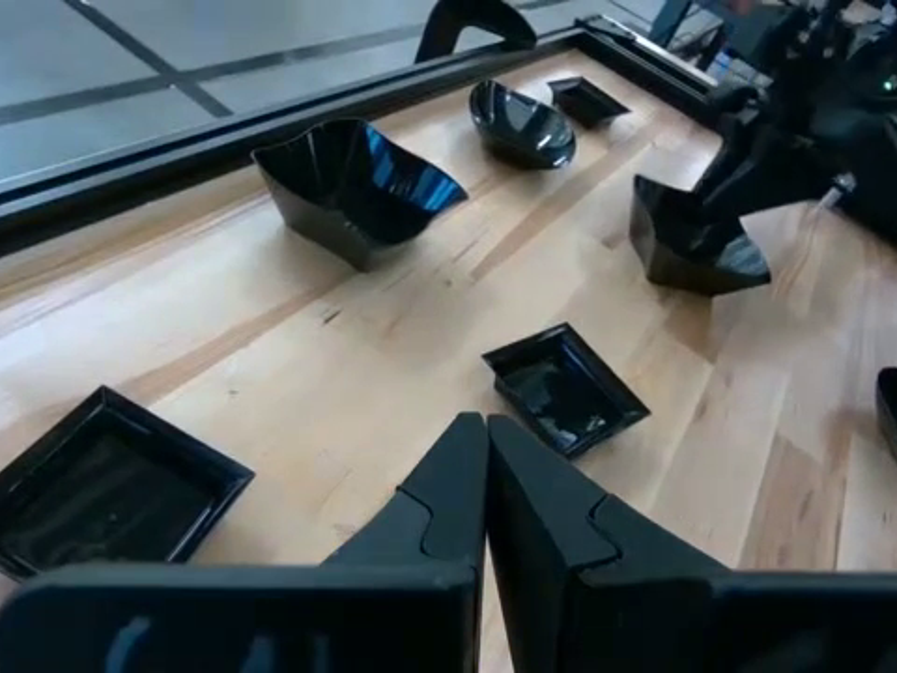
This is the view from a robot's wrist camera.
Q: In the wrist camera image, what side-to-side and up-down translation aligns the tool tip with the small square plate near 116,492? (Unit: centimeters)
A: left by 11 centimeters; down by 6 centimeters
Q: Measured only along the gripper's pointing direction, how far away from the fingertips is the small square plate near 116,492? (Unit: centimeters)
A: 7 centimeters
